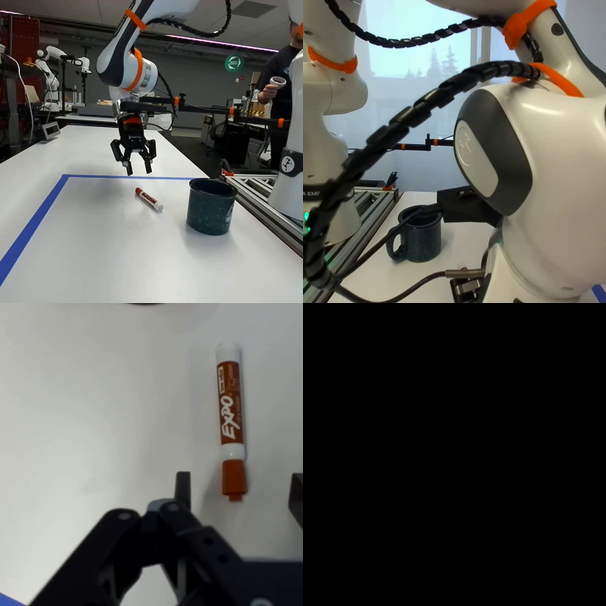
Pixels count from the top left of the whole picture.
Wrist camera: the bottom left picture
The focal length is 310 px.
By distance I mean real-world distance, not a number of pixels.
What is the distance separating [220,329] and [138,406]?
0.10 meters

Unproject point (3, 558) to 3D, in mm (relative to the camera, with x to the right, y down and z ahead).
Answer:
(-99, 70, 219)

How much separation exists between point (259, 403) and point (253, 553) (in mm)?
113

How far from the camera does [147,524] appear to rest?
0.12 m

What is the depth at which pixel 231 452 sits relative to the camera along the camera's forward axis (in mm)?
217

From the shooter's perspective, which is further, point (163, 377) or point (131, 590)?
point (163, 377)

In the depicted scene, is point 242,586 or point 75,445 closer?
point 242,586

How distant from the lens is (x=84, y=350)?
0.26 m

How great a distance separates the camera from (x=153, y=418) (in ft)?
0.78

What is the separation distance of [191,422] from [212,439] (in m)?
0.02

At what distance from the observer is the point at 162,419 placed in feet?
0.78

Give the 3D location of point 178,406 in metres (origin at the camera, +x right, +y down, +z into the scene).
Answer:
(0.022, -0.038, 0.239)

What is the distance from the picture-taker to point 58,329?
0.865 ft

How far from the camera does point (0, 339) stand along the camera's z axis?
26.4cm

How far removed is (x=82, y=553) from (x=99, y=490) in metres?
0.13

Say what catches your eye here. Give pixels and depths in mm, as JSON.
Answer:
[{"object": "marker", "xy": [230, 404], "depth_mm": 224}]

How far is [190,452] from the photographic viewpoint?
0.751 feet
